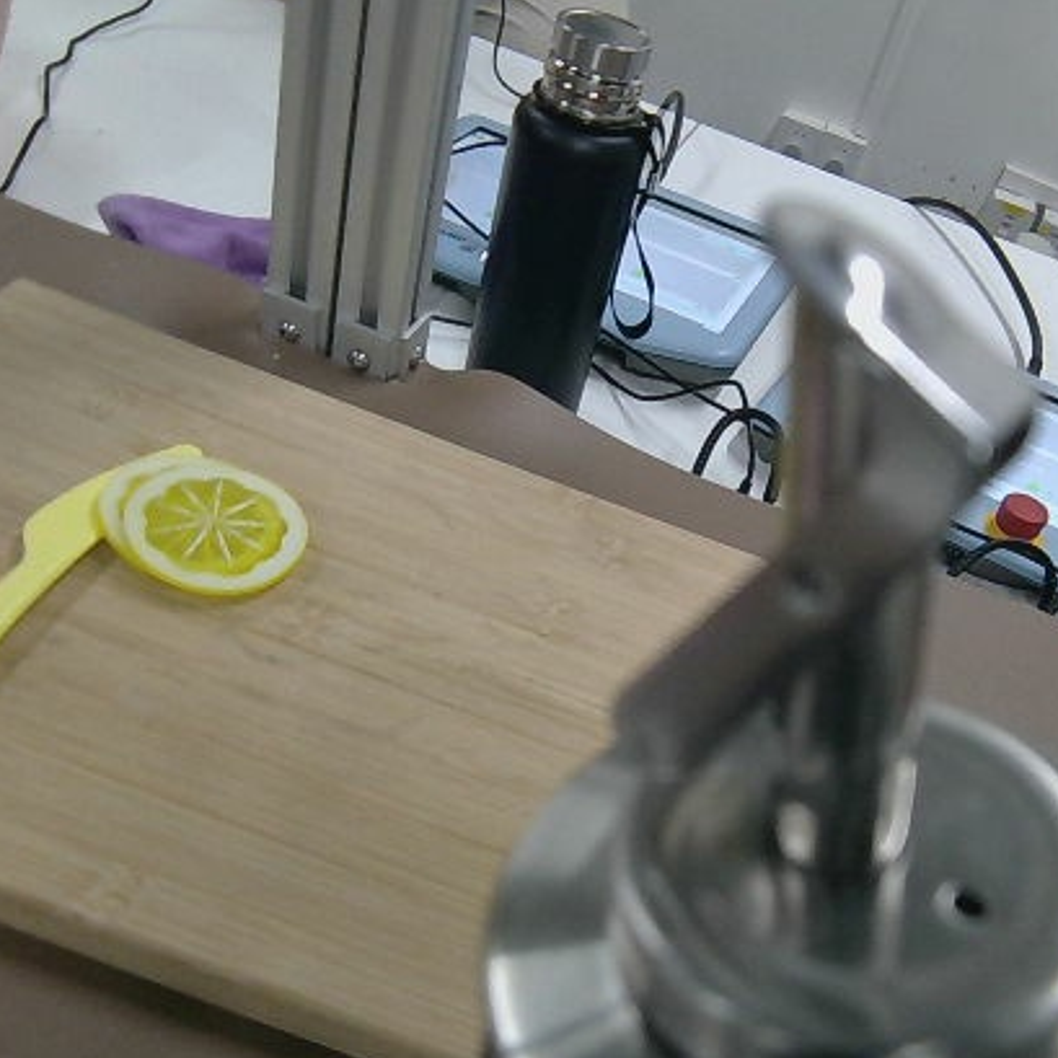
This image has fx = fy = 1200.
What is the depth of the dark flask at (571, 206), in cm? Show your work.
Physical size ≈ 6.9 cm
Edges: (499, 186), (629, 222)
Apparent size = √((629 − 499)² + (222 − 186)²) = 135 px
Depth = focal length × physical size / apparent size = 1200 × 6.9 / 135 = 61.3 cm
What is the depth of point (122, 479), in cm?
40.5
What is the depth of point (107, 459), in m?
0.425
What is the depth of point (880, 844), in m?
0.159
